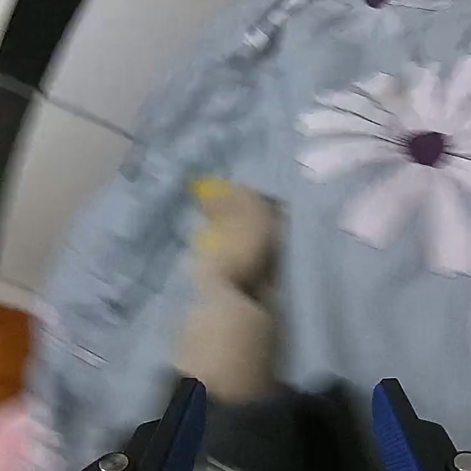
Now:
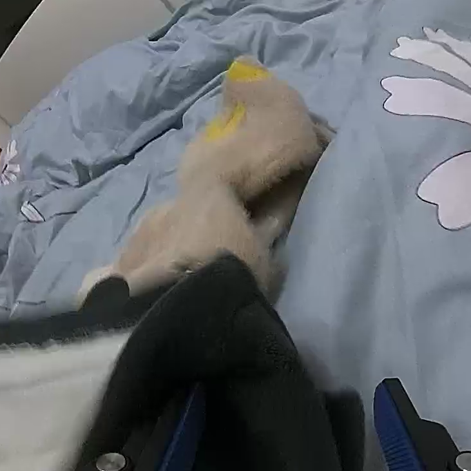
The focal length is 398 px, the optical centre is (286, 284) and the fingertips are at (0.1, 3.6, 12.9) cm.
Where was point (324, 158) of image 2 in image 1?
[288, 232]
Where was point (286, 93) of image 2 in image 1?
[245, 195]
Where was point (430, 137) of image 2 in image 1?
[344, 190]
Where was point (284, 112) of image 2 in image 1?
[249, 211]
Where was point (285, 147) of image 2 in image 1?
[259, 236]
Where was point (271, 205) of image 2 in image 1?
[266, 279]
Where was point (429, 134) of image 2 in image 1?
[344, 190]
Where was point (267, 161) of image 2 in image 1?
[251, 251]
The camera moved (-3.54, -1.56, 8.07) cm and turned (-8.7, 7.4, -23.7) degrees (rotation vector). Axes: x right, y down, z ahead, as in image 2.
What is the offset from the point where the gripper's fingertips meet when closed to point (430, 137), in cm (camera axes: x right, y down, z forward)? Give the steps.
Same point in image 1: (344, 190)
Lens distortion: too large to triangulate
Depth by eye ≈ 18.8 cm
Right of the camera ≈ 7.5 cm
Down from the camera ≈ -7.7 cm
Offset = (right, down, depth) - fingertips = (7.5, -7.7, 18.8) - (0.1, 3.6, 12.9) = (7.4, -11.3, 5.9) cm
Would closing now pinch that exact spot? no
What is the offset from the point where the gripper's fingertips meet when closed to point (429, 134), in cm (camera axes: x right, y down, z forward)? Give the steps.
Same point in image 1: (344, 190)
Lens distortion: too large to triangulate
Depth by eye ≈ 18.9 cm
Right of the camera ≈ 7.5 cm
Down from the camera ≈ -7.9 cm
Offset = (right, down, depth) - fingertips = (7.5, -7.9, 18.9) - (0.1, 3.6, 12.9) = (7.4, -11.5, 6.0) cm
Would closing now pinch that exact spot? no
